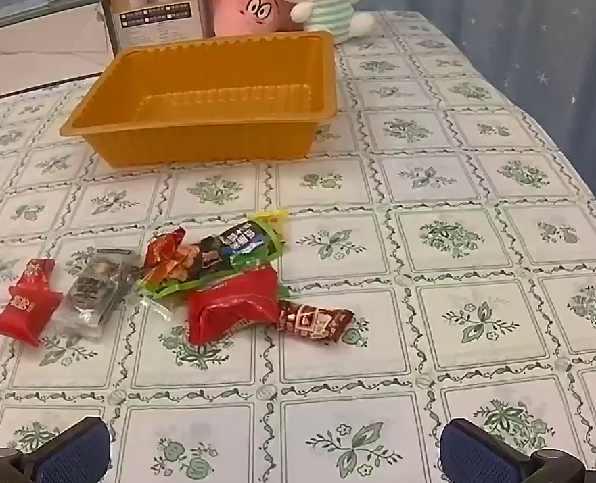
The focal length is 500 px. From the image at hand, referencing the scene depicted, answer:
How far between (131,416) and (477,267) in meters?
0.272

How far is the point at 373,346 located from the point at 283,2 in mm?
578

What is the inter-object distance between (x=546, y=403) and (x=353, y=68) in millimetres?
506

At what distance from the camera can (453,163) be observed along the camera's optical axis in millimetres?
482

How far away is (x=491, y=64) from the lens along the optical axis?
3.122 feet

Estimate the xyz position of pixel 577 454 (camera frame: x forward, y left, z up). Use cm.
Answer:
(25.2, -17.1, -12.3)

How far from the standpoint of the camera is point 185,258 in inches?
13.99

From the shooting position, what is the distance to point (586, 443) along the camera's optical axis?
0.841 feet

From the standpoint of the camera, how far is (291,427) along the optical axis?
0.285 meters

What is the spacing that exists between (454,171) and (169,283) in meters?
0.288

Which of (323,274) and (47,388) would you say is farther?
(323,274)

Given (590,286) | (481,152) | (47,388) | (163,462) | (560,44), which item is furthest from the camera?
(560,44)

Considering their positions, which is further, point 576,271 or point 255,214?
point 255,214

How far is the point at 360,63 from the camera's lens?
666 millimetres

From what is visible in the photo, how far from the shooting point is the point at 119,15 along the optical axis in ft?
2.227

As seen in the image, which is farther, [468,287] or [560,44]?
[560,44]

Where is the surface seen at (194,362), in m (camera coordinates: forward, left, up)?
(0.325, 0.069, -0.080)

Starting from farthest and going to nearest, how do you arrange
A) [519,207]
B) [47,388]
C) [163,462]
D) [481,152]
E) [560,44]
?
[560,44], [481,152], [519,207], [47,388], [163,462]

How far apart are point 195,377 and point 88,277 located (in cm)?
12.1

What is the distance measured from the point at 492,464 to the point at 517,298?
0.910ft

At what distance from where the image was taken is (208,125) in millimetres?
443

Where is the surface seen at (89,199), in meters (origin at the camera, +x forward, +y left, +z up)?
(0.474, 0.206, 0.046)

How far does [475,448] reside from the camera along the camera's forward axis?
10.5 centimetres
